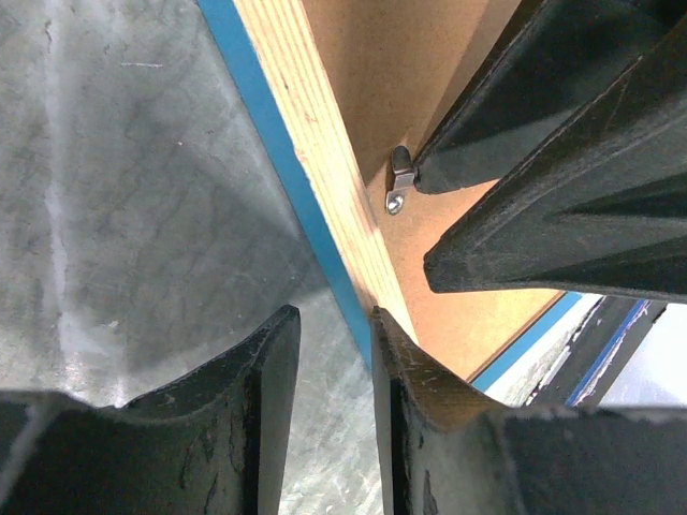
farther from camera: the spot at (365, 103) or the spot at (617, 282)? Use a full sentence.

In terms of distance to the camera, between the spot at (365, 103) and the spot at (617, 282) the larger belongs to the spot at (365, 103).

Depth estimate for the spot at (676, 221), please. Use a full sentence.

From the viewpoint of this photo, the spot at (676, 221) is 8.4 cm away.

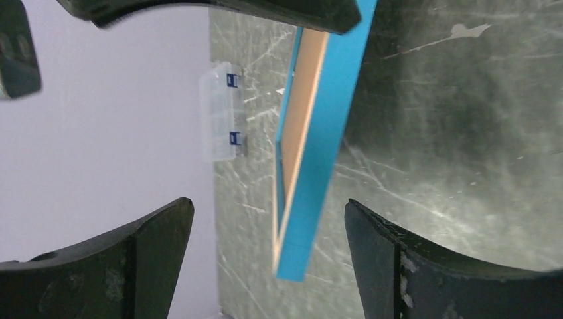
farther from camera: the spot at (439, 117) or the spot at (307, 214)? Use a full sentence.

In terms of distance to the camera, between the spot at (439, 117) and the spot at (307, 214) the larger belongs to the spot at (439, 117).

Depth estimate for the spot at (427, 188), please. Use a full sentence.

From the viewpoint of this photo, the spot at (427, 188) is 31.7 cm away.

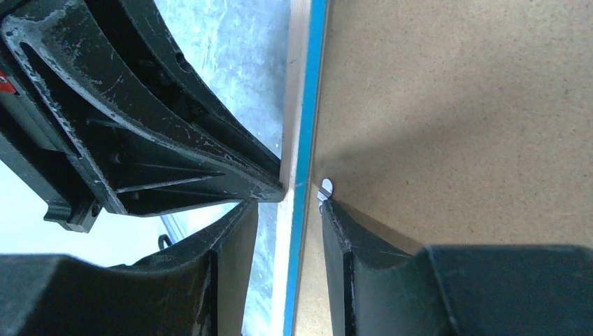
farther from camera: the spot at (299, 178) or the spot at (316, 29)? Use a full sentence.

In terms of distance to the camera, between the spot at (299, 178) and the spot at (316, 29) the larger belongs to the spot at (299, 178).

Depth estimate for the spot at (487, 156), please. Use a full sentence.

From the viewpoint of this photo, the spot at (487, 156) is 9.2 cm away.

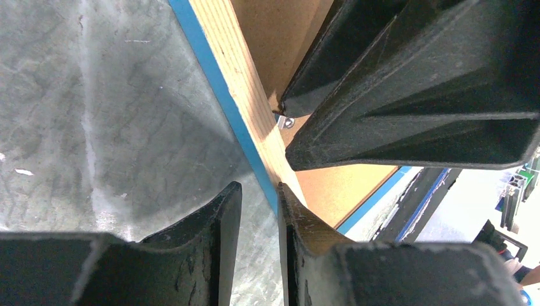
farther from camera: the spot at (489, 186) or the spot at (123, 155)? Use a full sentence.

In terms of distance to the camera, between the spot at (489, 186) and the spot at (123, 155) the larger belongs to the spot at (489, 186).

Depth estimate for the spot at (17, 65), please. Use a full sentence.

From the viewpoint of this photo, the spot at (17, 65) is 8.6 cm away.

